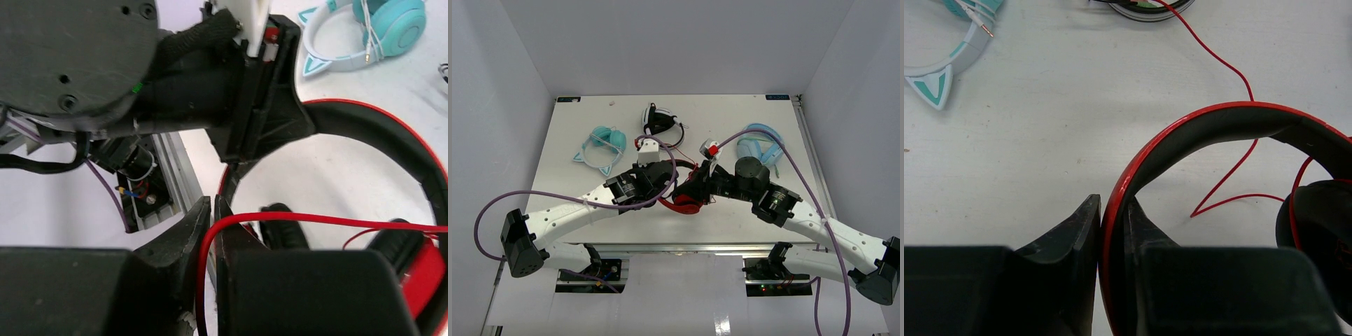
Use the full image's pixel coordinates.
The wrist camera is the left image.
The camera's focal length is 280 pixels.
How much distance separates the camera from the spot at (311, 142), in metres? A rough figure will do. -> About 0.44 m
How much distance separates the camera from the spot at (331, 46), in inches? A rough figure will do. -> About 20 in
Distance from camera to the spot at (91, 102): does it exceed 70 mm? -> Yes
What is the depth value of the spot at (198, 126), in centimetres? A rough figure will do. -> About 18 cm
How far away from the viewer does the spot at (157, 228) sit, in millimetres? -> About 472 mm
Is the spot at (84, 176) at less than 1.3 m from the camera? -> Yes
